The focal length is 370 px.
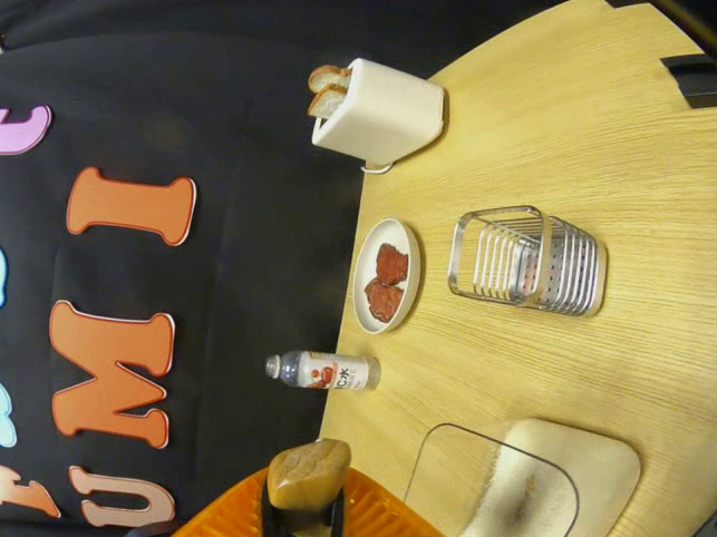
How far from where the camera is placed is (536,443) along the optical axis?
0.250 m

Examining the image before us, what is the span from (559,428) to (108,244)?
0.815 metres

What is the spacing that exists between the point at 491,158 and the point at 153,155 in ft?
2.157

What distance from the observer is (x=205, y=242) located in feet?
2.277

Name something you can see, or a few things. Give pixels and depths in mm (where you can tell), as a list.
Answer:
- wooden spoon (308, 471): 97 mm
- wooden table (650, 345)
- white toaster (383, 111): 446 mm
- wire chopstick holder (529, 262)
- small bottle (325, 371): 548 mm

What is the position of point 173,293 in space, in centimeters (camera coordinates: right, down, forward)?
(-38.0, 5.3, 66.6)

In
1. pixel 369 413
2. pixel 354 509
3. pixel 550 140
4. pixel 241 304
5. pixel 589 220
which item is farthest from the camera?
pixel 241 304

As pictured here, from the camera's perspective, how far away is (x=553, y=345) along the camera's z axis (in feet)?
0.938

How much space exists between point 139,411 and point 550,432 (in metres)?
0.775

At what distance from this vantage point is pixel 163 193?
66.0cm

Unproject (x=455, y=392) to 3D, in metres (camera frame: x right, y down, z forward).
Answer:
(0.123, 0.165, 0.398)

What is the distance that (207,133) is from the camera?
69.0 cm

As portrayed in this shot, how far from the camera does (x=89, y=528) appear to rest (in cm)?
53.0

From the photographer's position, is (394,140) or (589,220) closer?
(589,220)

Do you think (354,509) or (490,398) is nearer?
(354,509)

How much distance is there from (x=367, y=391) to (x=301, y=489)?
0.554 m

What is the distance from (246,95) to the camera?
2.352 ft

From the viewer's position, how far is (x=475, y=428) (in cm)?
34.7
